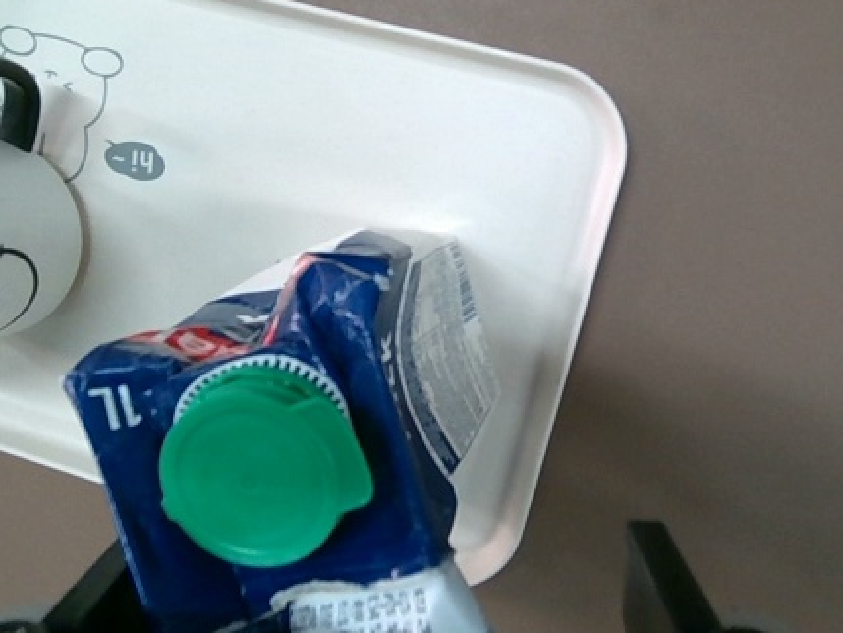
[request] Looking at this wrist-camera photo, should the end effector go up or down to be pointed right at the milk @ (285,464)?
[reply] Up
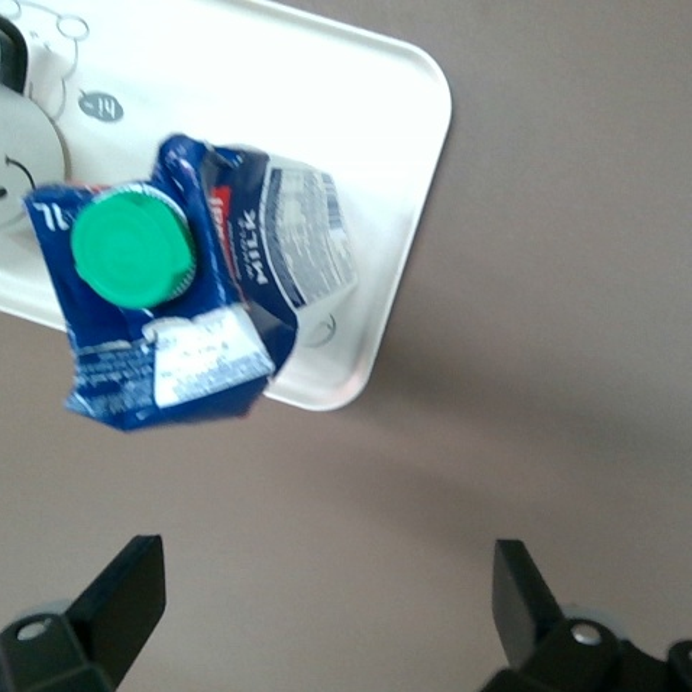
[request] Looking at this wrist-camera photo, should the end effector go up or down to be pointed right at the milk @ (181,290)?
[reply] Up
